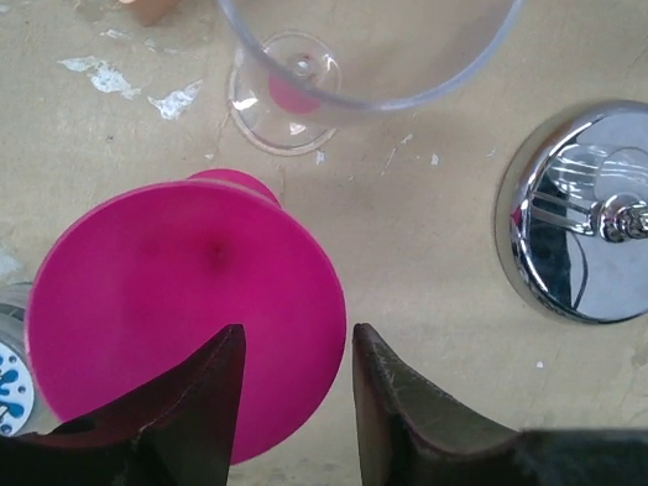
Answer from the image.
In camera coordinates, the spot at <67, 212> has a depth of 27.3cm.
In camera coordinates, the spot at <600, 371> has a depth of 34.3cm.
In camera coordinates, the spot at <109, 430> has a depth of 6.8cm.
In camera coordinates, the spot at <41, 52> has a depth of 25.7cm.
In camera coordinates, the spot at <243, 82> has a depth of 27.3cm.
